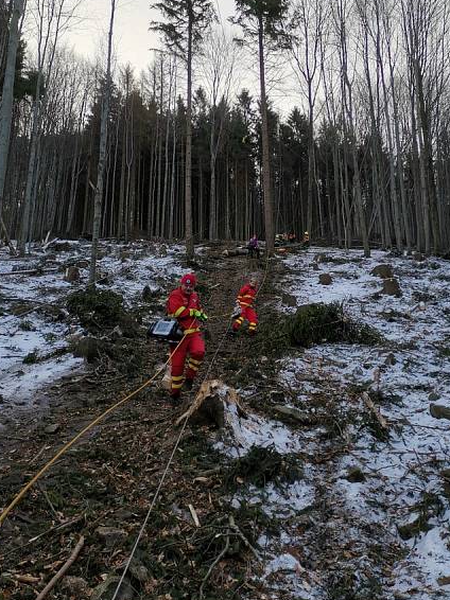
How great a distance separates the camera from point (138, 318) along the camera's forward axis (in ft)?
34.1

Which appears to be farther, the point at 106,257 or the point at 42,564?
the point at 106,257

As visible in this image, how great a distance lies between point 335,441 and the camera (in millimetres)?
4973

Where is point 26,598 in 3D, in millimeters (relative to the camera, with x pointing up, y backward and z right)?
(-2143, -2760, -1428)

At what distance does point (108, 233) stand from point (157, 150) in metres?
8.91

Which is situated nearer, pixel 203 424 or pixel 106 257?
pixel 203 424

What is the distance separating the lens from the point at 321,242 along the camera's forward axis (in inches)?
1163

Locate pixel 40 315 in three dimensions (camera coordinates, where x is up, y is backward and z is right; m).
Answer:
(-0.41, -10.18, -4.67)

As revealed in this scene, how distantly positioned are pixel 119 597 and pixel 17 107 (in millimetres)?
26857

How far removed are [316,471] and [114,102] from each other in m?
33.6

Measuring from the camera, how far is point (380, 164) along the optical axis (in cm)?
2519

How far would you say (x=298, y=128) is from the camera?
3967cm

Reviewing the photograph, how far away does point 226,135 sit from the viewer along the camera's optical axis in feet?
111

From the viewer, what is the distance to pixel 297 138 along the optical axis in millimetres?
39356

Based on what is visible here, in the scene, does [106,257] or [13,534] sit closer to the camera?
[13,534]

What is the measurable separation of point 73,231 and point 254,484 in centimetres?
3694

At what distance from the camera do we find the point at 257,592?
292cm

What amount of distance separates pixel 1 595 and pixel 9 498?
3.77 ft

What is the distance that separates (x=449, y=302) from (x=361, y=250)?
1229 cm

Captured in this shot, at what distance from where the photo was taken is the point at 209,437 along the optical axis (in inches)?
197

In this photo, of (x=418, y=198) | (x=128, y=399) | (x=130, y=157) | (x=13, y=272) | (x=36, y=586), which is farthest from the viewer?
(x=130, y=157)

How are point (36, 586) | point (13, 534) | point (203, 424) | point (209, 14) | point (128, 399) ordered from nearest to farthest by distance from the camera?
point (36, 586)
point (13, 534)
point (203, 424)
point (128, 399)
point (209, 14)

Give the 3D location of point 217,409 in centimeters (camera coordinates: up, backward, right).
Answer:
(-144, -520, -11)
